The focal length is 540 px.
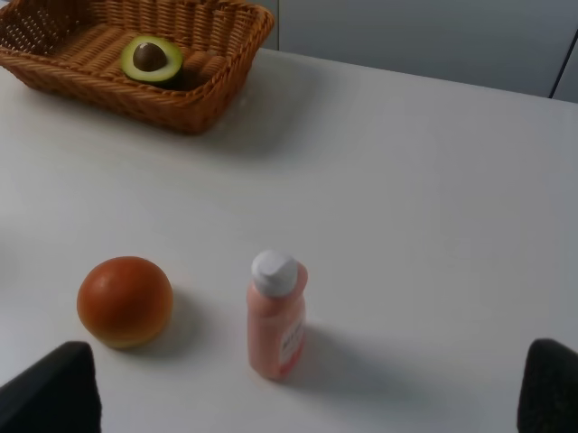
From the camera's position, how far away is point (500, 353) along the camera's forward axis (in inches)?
15.89

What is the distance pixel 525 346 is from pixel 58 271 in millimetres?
369

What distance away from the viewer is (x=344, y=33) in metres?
0.747

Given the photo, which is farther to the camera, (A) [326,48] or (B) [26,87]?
(A) [326,48]

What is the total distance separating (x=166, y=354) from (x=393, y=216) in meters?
0.231

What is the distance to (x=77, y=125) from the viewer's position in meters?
0.572

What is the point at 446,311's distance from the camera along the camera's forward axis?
42.7 centimetres

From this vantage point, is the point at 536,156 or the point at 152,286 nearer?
the point at 152,286

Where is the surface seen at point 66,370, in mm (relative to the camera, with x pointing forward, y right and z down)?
(103, -41, 28)

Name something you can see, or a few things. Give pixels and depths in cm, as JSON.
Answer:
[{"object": "round orange-red fruit", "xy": [125, 300], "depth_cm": 37.2}, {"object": "white cap", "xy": [274, 272], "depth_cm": 31.0}, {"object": "basket", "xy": [209, 100], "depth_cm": 52.2}]

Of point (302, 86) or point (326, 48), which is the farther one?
point (326, 48)

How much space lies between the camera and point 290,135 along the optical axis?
1.865ft

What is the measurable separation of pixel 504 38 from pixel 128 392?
0.597m

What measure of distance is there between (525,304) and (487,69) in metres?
0.393

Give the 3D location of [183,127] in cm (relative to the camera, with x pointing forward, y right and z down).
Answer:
(55.0, -10.4, -9.3)

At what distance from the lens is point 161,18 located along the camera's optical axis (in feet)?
2.123

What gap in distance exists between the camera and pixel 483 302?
1.422ft

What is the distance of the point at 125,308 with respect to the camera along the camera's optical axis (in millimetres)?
371
